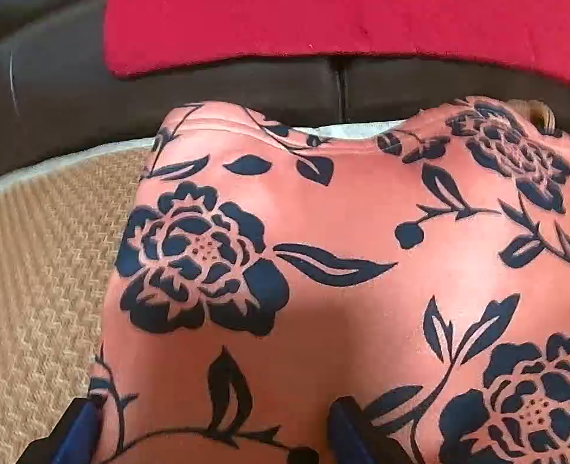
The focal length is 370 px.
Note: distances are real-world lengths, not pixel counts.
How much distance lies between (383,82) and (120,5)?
0.914 ft

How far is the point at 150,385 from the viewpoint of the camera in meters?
0.099

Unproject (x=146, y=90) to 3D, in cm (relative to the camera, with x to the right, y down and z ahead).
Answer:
(-13.0, -14.9, 33.0)

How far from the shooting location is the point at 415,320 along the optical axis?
11.7 centimetres

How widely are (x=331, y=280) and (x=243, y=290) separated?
0.032 meters

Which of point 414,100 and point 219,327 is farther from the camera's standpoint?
point 414,100

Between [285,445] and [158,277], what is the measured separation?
7.4 centimetres

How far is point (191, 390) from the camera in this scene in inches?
3.94

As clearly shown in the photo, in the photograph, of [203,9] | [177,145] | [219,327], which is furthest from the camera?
[203,9]

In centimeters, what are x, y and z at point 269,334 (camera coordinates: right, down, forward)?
(-0.5, 3.4, 11.6)

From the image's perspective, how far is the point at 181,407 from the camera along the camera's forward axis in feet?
0.315

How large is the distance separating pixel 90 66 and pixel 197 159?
0.250 metres

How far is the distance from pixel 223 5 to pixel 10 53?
0.238 meters

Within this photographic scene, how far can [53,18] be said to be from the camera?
30.4 cm

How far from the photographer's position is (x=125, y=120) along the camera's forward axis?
1.109ft

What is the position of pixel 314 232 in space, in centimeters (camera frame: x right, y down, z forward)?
(1.2, 0.0, 14.5)

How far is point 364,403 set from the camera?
101 millimetres

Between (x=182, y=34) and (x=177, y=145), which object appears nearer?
(x=177, y=145)

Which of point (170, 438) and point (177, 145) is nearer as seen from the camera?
point (170, 438)

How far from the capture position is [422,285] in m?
0.124

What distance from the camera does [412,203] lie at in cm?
14.8

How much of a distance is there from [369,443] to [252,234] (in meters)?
0.089

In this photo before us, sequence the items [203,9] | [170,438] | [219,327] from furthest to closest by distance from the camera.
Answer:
[203,9] → [219,327] → [170,438]
